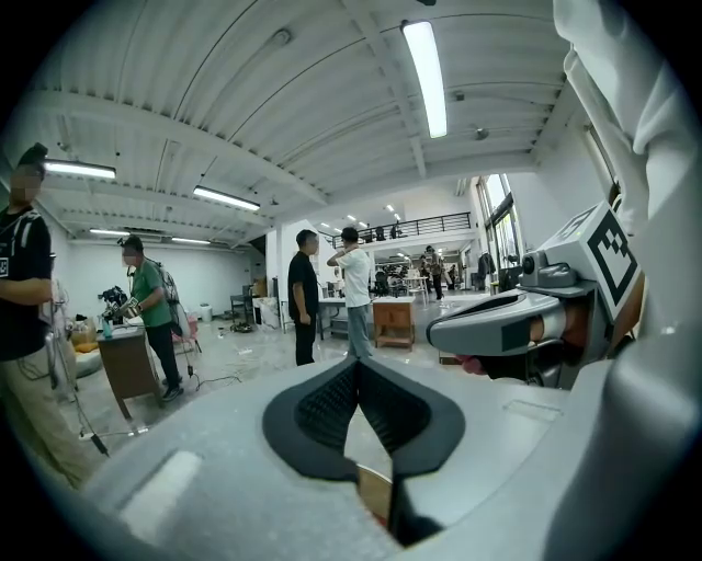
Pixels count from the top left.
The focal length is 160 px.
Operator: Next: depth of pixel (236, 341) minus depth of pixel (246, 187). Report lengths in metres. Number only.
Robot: 0.39
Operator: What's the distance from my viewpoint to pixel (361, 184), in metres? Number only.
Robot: 2.75
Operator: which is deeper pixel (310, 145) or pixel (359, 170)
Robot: pixel (359, 170)
